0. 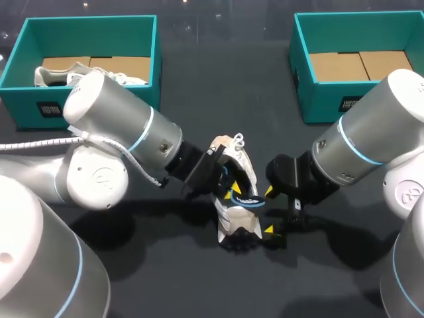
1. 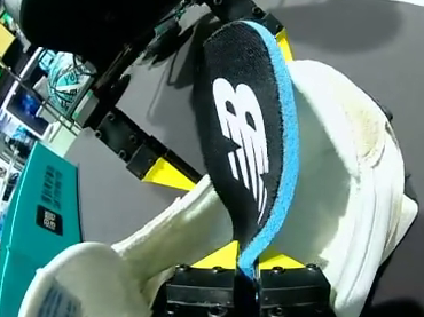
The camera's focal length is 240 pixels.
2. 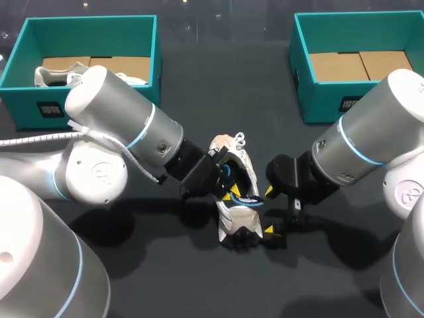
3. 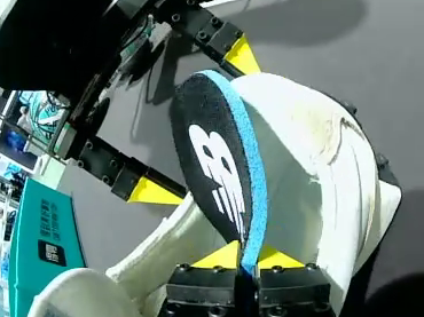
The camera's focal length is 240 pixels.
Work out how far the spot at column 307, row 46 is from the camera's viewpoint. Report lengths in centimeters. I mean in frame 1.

Roughly 26.7 centimeters from the viewpoint.

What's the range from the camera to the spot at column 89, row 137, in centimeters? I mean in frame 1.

Roughly 64.6 centimeters from the viewpoint.

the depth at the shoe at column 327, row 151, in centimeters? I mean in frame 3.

It's about 9.5 centimeters away.

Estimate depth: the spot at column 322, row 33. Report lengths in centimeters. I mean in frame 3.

Estimated at 23.4 centimeters.

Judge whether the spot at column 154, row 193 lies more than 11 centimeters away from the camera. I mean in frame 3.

Yes.

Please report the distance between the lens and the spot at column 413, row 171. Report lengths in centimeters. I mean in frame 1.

It's about 12.9 centimeters away.

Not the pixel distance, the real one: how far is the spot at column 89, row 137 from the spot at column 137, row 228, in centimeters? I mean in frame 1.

Around 46.4 centimeters, point to point.

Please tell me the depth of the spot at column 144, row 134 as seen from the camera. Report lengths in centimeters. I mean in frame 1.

Roughly 15.2 centimeters.

